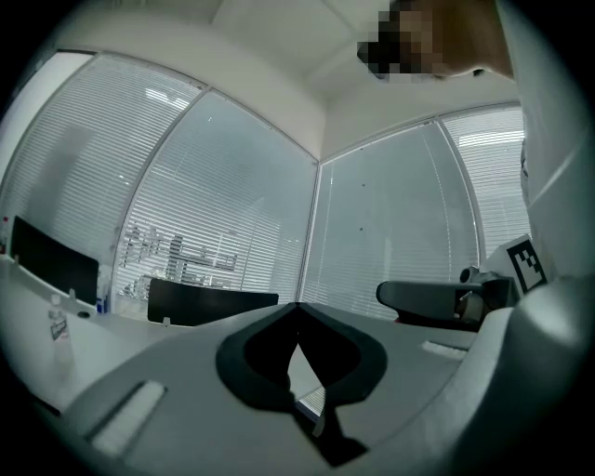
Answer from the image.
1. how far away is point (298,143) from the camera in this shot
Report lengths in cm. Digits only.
115.5
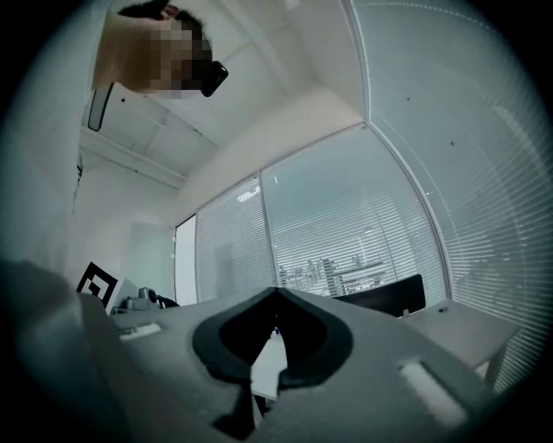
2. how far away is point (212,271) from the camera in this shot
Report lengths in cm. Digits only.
135.8
